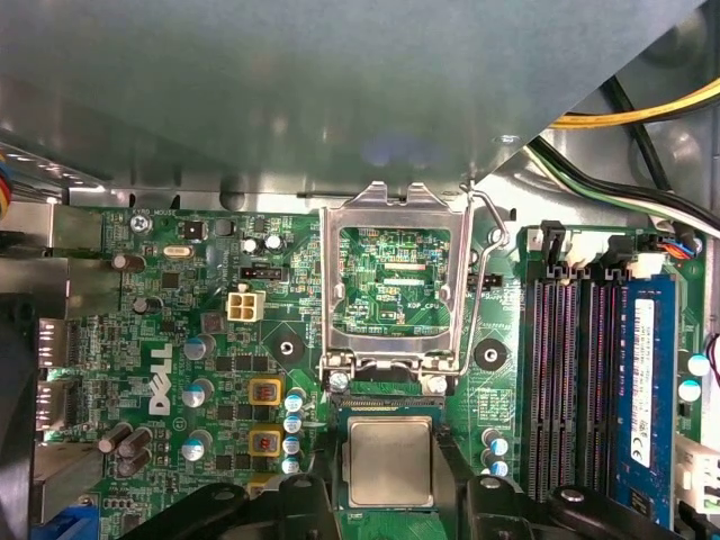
### Checking: how far is the cpu at column 390, row 458 from my camera right now? Report lengths in centimeters. Reply in plain English.
About 15.5 centimetres.

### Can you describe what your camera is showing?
I see a green computer motherboard inside a metal case, with its processor socket frame swung open, memory slots on the right, and my black gripper holding a square silver-topped processor.

### From where this photo was taken, how far away is the spot at column 145, row 420? Report lengths in centimeters. Reply in plain English.
About 16.4 centimetres.

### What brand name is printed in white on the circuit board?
DELL

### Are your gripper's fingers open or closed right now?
They are closed around the processor.

### Looking at this photo, would you say the spot at column 240, row 452 is nearer to the camera than the spot at column 9, row 115? (Y/N)
N

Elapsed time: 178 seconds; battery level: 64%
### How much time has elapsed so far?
178 seconds have elapsed.

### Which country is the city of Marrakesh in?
Morocco

